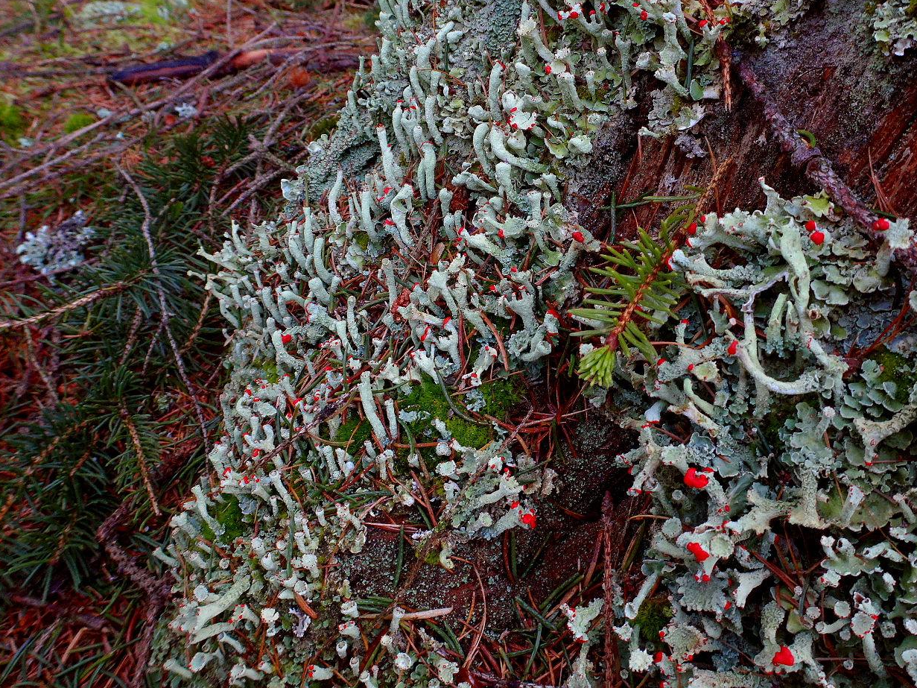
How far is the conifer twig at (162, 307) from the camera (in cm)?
37.5
